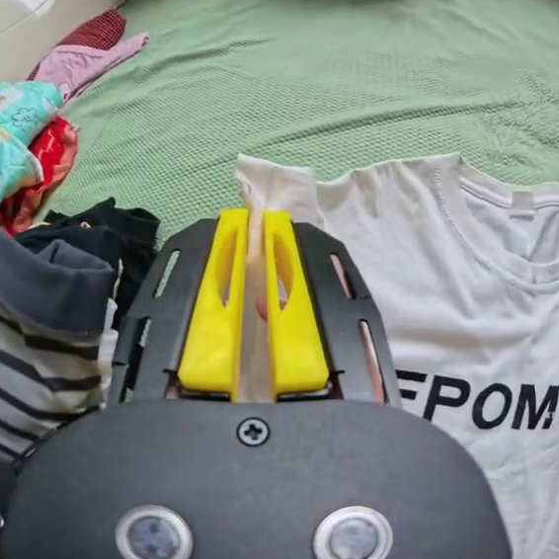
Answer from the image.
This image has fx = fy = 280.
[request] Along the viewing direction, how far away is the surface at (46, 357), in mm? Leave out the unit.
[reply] 147
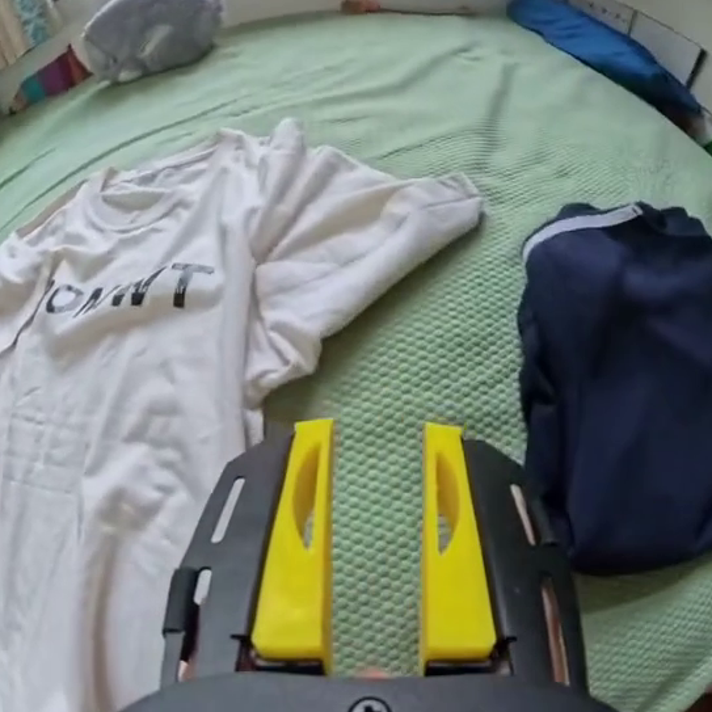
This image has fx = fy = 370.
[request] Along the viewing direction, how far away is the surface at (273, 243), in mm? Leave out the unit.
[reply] 281
